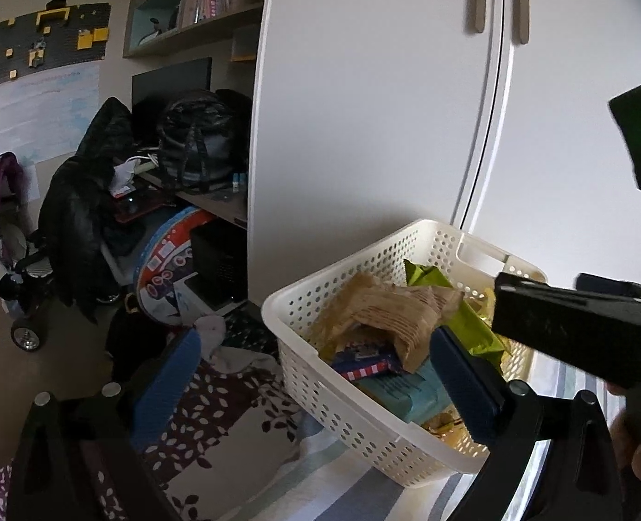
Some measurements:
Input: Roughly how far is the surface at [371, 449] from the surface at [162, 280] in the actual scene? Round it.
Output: 90 centimeters
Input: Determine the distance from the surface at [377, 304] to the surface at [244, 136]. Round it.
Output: 83 centimeters
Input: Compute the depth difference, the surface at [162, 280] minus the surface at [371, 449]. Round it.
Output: 68 centimeters
